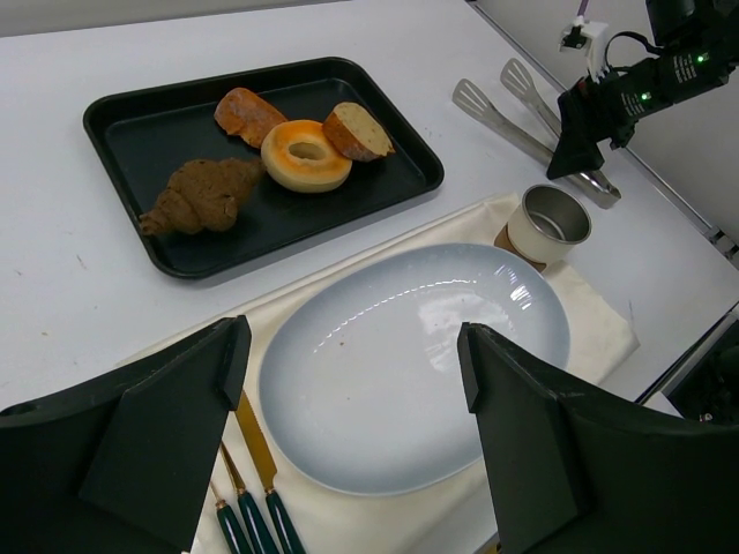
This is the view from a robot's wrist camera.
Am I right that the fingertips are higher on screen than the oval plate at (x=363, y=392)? Yes.
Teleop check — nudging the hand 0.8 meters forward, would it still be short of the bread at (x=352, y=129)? no
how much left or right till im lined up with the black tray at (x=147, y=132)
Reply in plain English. The lateral move that lines the hand up with the black tray is 0.234 meters to the left.
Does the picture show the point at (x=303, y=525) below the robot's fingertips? Yes.
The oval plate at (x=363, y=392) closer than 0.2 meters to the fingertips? no
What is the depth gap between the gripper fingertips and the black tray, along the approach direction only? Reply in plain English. Ignoring sideways offset, the black tray is ahead of the fingertips along the gripper's axis by 0.343 meters.
